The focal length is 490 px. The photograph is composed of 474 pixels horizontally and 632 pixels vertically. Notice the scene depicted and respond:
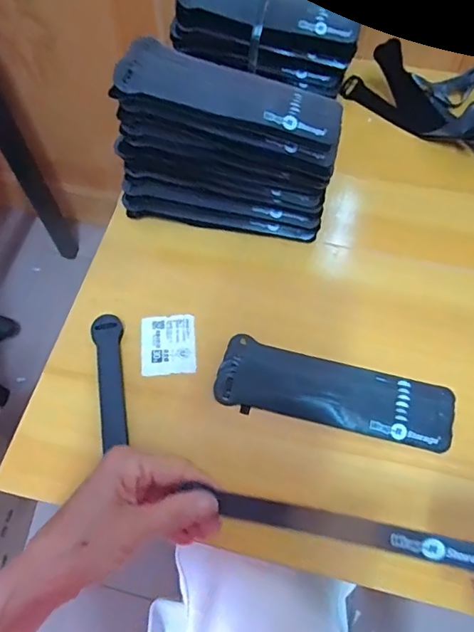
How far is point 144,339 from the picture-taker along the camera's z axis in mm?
451

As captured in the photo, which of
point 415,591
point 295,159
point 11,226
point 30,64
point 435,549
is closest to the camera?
point 435,549

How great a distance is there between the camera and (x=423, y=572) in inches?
15.29

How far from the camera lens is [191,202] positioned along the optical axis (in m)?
0.502

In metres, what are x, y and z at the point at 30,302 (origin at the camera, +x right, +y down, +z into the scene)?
(-0.458, -0.029, 1.083)

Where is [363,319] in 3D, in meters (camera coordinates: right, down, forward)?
(0.123, 0.003, 0.474)

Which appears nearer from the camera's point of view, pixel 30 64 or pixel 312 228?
pixel 312 228

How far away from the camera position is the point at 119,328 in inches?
17.59

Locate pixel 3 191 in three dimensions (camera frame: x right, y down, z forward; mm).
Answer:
(-574, -306, 1200)

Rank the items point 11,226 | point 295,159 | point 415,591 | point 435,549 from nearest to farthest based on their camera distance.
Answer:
point 435,549 < point 415,591 < point 295,159 < point 11,226

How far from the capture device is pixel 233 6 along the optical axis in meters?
0.534

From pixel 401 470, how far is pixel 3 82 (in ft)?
2.794

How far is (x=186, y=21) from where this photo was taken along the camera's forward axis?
0.547 meters

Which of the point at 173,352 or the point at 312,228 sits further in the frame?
the point at 312,228

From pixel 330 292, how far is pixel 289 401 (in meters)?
0.123

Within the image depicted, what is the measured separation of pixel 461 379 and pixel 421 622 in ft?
1.690

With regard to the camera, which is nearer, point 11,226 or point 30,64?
point 30,64

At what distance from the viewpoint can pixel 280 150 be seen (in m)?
0.448

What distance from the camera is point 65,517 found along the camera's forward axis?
0.277 meters

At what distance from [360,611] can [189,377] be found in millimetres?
596

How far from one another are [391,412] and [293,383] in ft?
0.283

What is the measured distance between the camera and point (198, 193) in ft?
1.626

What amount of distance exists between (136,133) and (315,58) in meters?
0.235
